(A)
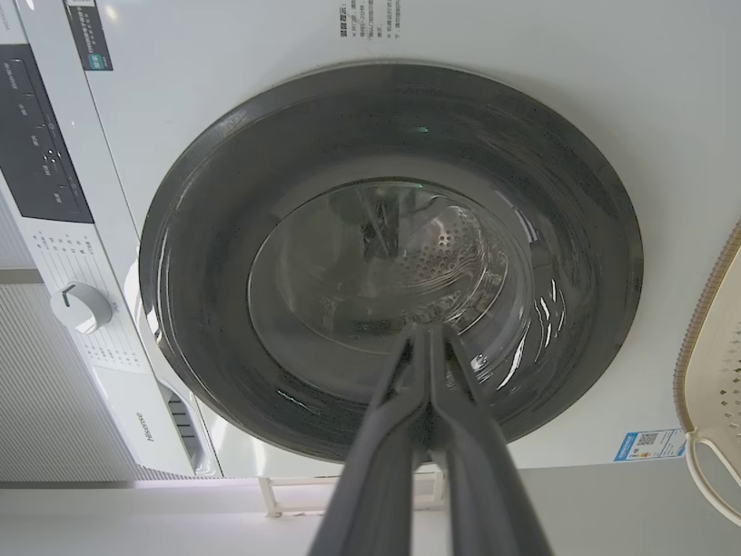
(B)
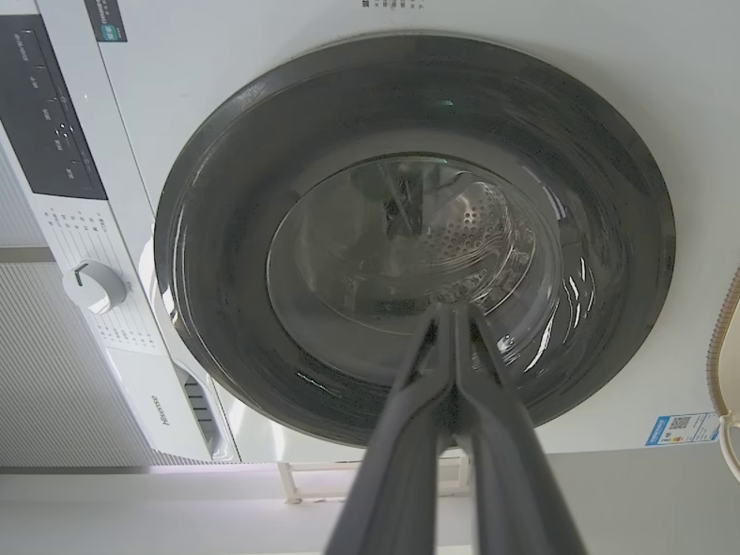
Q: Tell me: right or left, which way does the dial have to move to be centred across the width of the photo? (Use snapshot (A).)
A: right
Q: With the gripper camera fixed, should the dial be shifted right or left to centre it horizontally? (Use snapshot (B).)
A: right
